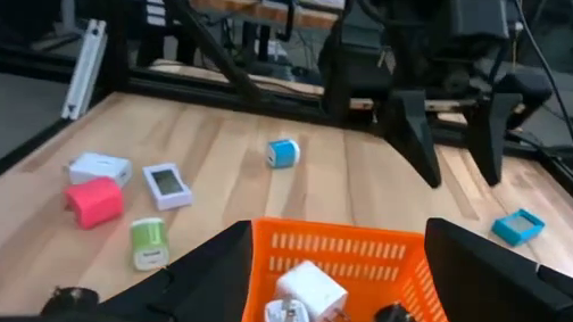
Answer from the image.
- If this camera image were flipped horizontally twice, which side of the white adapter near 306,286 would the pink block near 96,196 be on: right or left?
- Left.
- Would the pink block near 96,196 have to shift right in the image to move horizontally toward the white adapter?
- Yes.
